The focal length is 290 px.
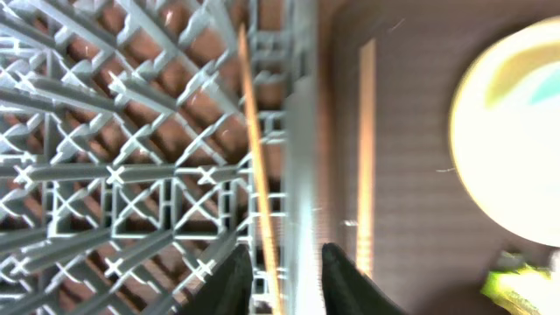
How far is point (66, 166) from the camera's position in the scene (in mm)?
189

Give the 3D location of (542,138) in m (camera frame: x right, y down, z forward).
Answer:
(0.227, -0.017, 0.245)

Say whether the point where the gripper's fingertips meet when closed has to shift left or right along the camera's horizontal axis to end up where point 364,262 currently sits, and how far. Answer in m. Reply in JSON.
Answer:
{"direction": "right", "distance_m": 0.072}

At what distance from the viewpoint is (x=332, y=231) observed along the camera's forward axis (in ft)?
0.812

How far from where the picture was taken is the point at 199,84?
0.781 feet

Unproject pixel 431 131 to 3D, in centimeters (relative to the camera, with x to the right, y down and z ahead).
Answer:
(13.2, -2.3, 25.0)

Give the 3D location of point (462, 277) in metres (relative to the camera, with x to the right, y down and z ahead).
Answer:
(0.157, 0.105, 0.246)

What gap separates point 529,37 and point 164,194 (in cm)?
33.4

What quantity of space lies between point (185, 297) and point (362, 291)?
225 millimetres

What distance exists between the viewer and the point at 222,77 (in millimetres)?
249

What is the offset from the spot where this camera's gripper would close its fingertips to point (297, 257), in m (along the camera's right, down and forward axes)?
(0.009, 0.021, 0.060)

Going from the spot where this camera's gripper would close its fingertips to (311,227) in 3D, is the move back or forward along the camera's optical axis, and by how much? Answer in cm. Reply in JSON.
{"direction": "forward", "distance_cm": 5.8}

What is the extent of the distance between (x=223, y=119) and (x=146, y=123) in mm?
70

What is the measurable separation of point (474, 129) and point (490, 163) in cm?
3.2

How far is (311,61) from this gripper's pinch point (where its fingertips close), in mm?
109

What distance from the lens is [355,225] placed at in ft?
0.812

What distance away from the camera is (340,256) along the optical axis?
80mm

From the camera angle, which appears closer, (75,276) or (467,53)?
(75,276)

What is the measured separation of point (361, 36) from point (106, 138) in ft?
0.797

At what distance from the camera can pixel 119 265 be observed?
158 millimetres

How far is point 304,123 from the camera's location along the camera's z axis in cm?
15.4

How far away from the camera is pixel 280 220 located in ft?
0.767

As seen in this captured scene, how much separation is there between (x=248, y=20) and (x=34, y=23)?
0.184 m
